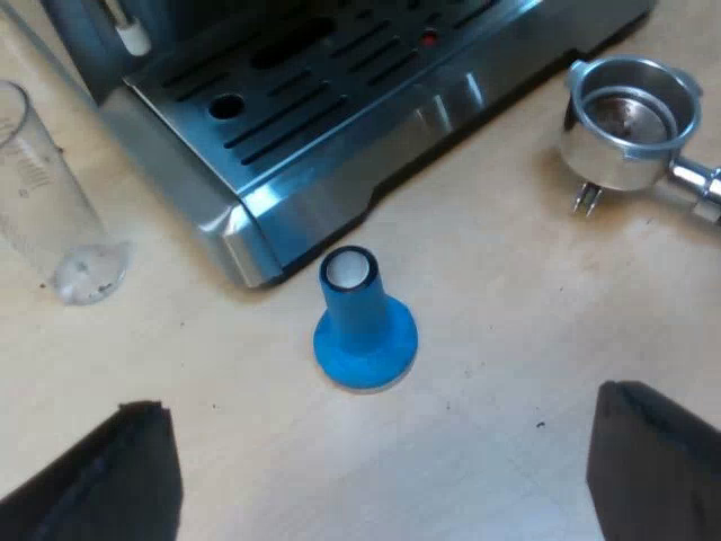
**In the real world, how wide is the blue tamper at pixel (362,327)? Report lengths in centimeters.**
4.5cm

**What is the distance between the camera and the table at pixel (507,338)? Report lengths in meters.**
0.333m

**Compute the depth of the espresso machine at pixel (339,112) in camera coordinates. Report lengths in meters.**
0.350m

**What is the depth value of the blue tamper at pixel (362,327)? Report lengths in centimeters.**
29.7cm

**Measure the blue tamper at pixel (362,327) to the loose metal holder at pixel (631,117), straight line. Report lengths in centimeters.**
17.3cm

